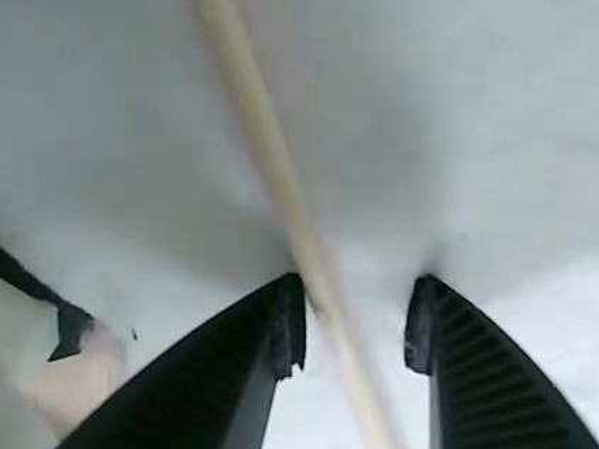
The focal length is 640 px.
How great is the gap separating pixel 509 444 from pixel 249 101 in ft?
0.25

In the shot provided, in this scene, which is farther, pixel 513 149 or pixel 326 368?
pixel 326 368

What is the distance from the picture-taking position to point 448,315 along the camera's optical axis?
0.400ft

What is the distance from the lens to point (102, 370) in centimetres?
17.7

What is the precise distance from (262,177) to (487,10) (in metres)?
0.06

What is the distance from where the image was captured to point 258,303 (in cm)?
13.3

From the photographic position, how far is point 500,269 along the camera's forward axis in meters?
0.14

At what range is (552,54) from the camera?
107mm

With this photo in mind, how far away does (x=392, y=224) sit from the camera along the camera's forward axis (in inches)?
5.28

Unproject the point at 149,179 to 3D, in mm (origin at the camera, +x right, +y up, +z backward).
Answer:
(-32, 10, -140)

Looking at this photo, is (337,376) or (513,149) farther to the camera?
(337,376)

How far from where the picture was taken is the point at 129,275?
0.16m

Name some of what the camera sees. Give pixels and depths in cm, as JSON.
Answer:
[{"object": "pale wooden chopstick", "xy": [235, 70], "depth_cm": 12.1}, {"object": "white counter", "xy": [554, 58], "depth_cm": 10.7}]

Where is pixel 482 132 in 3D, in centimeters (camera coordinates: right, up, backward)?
(3.4, 1.7, -11.8)

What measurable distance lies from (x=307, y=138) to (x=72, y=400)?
10.8 centimetres

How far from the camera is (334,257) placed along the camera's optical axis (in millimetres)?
141

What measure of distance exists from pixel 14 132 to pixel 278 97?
58mm
